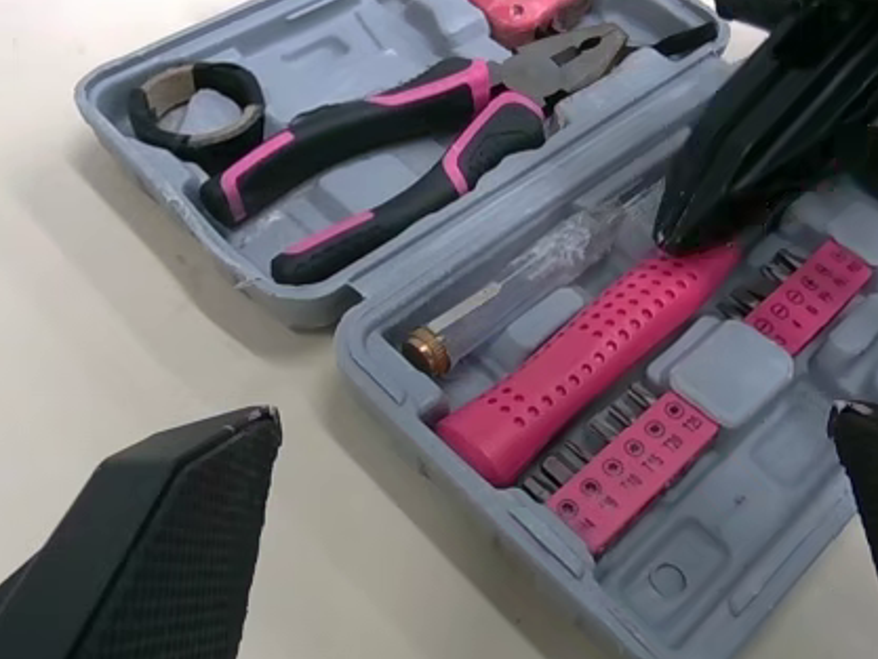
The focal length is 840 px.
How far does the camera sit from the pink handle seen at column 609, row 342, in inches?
approximately 8.1 in
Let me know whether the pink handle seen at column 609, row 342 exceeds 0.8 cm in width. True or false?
true
